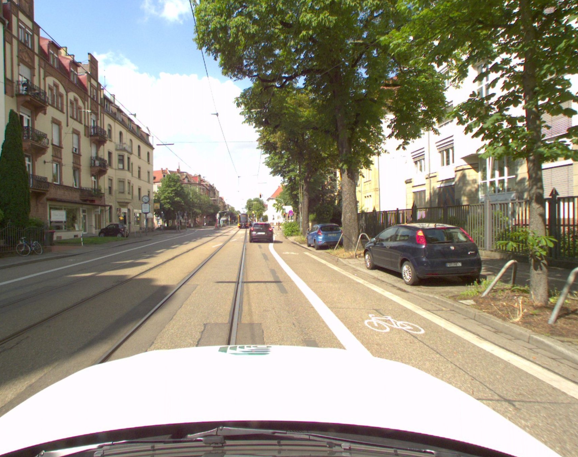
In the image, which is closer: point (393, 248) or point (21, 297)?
point (21, 297)

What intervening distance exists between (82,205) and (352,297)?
110 ft

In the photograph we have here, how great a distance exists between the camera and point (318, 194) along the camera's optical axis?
135 ft

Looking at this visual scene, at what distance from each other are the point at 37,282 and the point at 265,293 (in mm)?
6392

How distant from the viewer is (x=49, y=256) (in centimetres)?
1460

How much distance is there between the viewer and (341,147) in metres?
14.8

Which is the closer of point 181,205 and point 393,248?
point 393,248

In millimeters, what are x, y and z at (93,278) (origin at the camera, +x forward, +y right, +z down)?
(8506, -5525, 1404)

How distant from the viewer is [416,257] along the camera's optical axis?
8.36 meters

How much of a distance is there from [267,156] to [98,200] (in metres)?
19.2

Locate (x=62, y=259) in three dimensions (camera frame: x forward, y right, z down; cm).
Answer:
(1412, -1078, 147)

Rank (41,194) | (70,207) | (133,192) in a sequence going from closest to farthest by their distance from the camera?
(41,194) → (70,207) → (133,192)

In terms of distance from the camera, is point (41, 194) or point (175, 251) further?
point (41, 194)

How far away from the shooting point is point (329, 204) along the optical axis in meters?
42.1

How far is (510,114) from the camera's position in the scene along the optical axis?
20.6 ft

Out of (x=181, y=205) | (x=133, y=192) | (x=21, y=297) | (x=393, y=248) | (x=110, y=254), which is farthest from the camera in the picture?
(x=181, y=205)

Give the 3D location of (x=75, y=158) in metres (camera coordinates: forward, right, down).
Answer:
(30.14, -21.64, -7.00)

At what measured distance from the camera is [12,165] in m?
14.7

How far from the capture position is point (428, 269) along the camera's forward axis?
8.24m

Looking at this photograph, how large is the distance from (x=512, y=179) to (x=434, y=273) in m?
18.2

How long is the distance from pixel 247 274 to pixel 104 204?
1275 inches

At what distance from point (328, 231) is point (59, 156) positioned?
25.7 meters

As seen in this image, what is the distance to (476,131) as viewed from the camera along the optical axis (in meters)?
6.15
